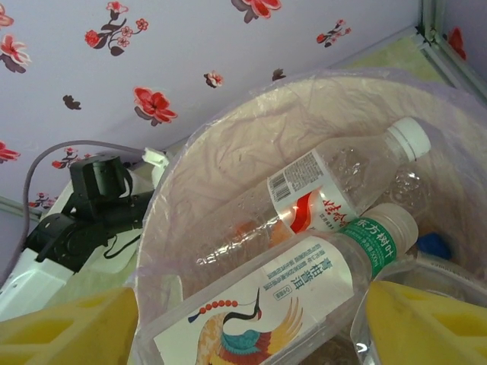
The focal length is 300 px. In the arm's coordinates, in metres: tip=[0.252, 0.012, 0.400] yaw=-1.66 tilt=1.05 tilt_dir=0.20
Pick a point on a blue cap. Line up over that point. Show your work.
Blue cap: pixel (434, 243)
Where the gripper would land: (329, 325)
Gap right in the picture ≈ 0.074 m
Gap up in the picture ≈ 0.068 m
Picture right, in the arm's axes = (cos(yaw), sin(yaw)) = (cos(-1.66), sin(-1.66)) = (-0.089, -0.996)
Picture up, in the arm's axes = (-sin(yaw), cos(yaw)) = (0.996, -0.089)
Move = gap right × picture right + gap up × picture up = 0.074 × (-0.089, -0.996) + 0.068 × (0.996, -0.089) = (0.061, -0.080) m
New position = tip + move = (0.252, 0.012) + (0.061, -0.080) = (0.313, -0.068) m
Length of the move = √(0.061² + (-0.080)²) = 0.101 m
Already lined up (within 0.02 m)? 0.101 ≥ 0.02, so no
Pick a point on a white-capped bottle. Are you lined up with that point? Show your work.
White-capped bottle: pixel (319, 199)
Where the gripper would land: (329, 325)
Gap right in the picture ≈ 0.003 m
Gap up in the picture ≈ 0.086 m
Picture right, in the arm's axes = (cos(yaw), sin(yaw)) = (cos(-1.66), sin(-1.66)) = (-0.089, -0.996)
Picture up, in the arm's axes = (-sin(yaw), cos(yaw)) = (0.996, -0.089)
Move = gap right × picture right + gap up × picture up = 0.003 × (-0.089, -0.996) + 0.086 × (0.996, -0.089) = (0.085, -0.011) m
New position = tip + move = (0.252, 0.012) + (0.085, -0.011) = (0.337, 0.001) m
Length of the move = √(0.085² + (-0.011)²) = 0.086 m
Lined up (within 0.02 m)? 0.086 ≥ 0.02, so no
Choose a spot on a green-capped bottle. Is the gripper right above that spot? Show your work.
Green-capped bottle: pixel (304, 281)
Where the gripper would land: (329, 325)
Gap right in the picture ≈ -0.009 m
Gap up in the picture ≈ 0.023 m
Picture right, in the arm's axes = (cos(yaw), sin(yaw)) = (cos(-1.66), sin(-1.66)) = (-0.089, -0.996)
Picture up, in the arm's axes = (-sin(yaw), cos(yaw)) = (0.996, -0.089)
Move = gap right × picture right + gap up × picture up = -0.009 × (-0.089, -0.996) + 0.023 × (0.996, -0.089) = (0.024, 0.007) m
New position = tip + move = (0.252, 0.012) + (0.024, 0.007) = (0.276, 0.019) m
Length of the move = √(0.024² + 0.007²) = 0.025 m
Lined up (within 0.02 m)? 0.025 ≥ 0.02, so no
